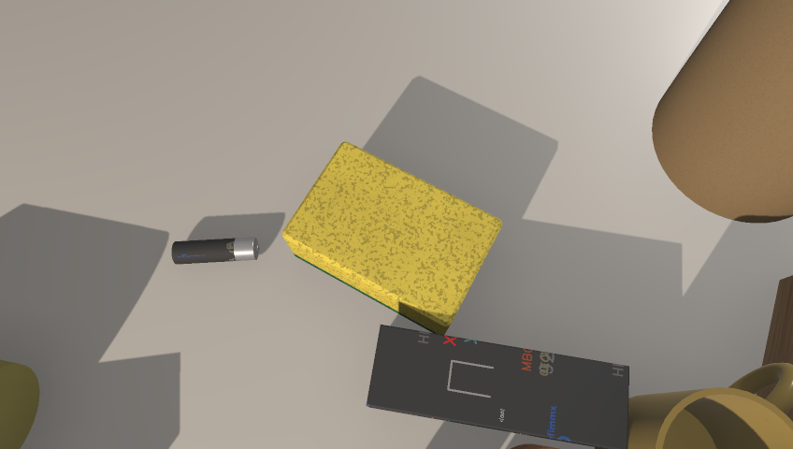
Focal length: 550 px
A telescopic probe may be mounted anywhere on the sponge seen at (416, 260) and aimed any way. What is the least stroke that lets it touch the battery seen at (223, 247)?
~2cm.

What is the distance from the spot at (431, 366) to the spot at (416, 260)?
~6cm.

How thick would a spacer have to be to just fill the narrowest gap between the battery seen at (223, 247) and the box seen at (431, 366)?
~9cm.

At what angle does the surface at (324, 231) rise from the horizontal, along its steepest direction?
~0°.

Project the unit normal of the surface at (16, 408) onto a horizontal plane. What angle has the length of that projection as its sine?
~90°.

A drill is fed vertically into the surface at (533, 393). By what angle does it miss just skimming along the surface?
~90°.

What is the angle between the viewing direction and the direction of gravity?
~20°.

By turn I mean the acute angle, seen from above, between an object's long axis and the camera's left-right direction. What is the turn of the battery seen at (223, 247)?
~3°.

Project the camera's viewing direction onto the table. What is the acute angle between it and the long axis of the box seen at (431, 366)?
~81°.

